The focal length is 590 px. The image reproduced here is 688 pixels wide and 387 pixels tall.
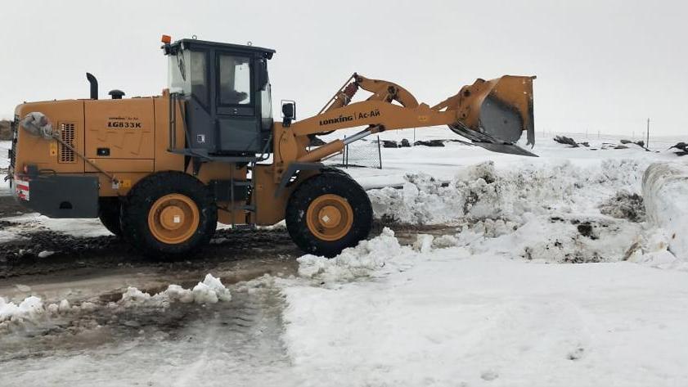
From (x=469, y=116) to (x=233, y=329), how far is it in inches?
201

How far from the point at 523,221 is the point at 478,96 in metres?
2.22

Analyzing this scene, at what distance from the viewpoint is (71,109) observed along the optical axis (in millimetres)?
7523

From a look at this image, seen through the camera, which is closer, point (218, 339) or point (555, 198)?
point (218, 339)

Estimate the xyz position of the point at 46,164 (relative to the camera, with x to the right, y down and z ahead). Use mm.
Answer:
(-3726, -368, 7434)

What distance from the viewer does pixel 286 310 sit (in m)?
5.49

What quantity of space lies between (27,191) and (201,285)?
295 centimetres

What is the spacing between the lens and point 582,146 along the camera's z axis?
32969mm

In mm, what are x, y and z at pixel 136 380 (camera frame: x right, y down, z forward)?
(-1381, 1245, 3949)

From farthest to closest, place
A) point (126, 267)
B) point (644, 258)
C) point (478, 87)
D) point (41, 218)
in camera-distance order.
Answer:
point (41, 218) > point (478, 87) > point (126, 267) > point (644, 258)

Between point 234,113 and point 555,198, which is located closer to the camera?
point 234,113

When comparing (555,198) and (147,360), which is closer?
(147,360)

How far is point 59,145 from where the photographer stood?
7484mm

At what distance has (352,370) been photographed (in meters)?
4.05

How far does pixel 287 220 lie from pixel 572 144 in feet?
92.6

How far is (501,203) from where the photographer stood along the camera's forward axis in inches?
464

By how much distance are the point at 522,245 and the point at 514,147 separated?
76.8 inches

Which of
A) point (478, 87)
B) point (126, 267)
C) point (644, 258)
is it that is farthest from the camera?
point (478, 87)

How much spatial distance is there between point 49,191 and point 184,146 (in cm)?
172

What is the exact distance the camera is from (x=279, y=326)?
16.7 ft

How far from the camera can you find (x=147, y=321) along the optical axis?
5.27 m

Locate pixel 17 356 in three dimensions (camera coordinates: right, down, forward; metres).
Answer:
(-2.42, 1.21, 4.41)

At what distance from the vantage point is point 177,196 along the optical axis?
7.54m
